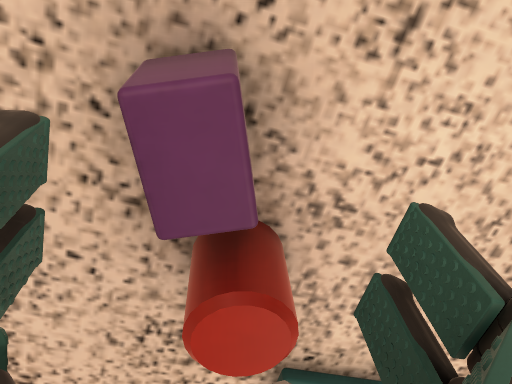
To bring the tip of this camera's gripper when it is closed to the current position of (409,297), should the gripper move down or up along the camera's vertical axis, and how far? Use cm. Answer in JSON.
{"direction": "down", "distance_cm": 2.3}

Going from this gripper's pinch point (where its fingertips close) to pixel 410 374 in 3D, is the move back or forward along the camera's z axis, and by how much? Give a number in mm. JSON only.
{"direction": "back", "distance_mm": 18}

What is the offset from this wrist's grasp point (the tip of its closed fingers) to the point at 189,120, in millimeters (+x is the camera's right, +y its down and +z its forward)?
(-12, -36, 2)

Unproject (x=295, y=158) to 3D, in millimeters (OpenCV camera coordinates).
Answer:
(19, -16, 201)

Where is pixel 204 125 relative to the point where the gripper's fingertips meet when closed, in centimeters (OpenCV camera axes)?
(-0.7, -3.5, 0.3)

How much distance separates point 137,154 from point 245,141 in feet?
0.12

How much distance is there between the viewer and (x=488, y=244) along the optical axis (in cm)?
23.4

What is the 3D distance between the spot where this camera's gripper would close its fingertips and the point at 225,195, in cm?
2.0

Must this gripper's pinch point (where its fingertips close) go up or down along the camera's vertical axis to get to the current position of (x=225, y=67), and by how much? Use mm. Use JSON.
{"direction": "up", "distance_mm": 55}

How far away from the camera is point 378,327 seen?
0.450ft

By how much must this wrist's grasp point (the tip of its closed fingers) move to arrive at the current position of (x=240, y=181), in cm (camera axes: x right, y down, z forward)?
(0.4, -1.7, 1.4)

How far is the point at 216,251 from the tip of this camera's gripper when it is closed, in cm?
6.0

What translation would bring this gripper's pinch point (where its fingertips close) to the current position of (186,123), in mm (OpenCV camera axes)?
(-13, -36, 2)

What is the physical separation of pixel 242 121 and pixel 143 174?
40 mm

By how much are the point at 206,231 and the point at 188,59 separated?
6.7cm

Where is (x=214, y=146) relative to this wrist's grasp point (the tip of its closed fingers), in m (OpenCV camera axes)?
(-0.004, -0.028, 0.007)

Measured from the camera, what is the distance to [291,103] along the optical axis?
0.19 m

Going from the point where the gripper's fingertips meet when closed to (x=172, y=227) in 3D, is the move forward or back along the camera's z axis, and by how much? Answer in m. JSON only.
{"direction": "forward", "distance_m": 0.021}

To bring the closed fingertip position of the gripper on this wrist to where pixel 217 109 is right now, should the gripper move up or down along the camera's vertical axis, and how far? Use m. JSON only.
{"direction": "up", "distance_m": 0.040}

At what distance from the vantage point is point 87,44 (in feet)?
0.56
